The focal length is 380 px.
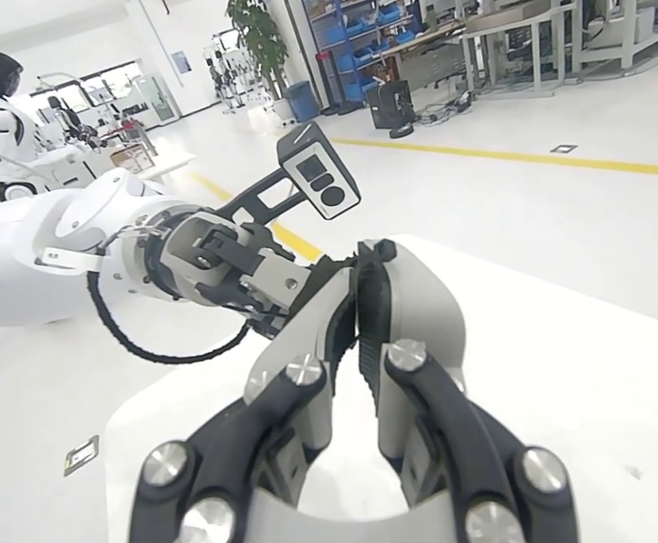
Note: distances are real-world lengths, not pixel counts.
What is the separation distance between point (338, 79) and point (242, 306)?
16.397 ft

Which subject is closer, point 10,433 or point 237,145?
point 10,433

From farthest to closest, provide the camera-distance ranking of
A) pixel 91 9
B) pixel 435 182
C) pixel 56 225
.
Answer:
pixel 91 9, pixel 435 182, pixel 56 225

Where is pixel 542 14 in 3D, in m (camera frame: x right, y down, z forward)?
(1.754, -2.097, 2.918)

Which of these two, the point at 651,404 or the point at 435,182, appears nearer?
the point at 651,404

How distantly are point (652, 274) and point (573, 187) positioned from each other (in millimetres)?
750

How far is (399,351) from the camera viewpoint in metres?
0.09

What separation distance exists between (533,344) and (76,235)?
18.12 inches

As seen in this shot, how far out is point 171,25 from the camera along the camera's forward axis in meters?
6.12

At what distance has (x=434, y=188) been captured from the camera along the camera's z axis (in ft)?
7.72

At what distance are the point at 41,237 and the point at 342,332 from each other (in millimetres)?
303

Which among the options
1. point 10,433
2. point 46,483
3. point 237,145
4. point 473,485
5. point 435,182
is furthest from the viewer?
point 237,145

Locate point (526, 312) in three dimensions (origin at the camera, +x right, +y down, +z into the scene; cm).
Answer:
(25.6, 5.2, 46.7)

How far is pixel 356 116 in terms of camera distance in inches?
181.67

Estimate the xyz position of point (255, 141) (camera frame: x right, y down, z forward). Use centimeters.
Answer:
(-94.8, -172.6, 502.8)

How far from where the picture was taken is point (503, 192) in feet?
6.69

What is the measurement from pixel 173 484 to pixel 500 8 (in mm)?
4457

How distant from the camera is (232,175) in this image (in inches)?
159.70

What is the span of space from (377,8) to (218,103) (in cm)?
344.1

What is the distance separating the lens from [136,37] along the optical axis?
6.16 m

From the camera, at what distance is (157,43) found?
20.190 ft

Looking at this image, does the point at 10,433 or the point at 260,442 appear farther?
the point at 10,433

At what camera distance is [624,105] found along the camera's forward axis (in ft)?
8.03
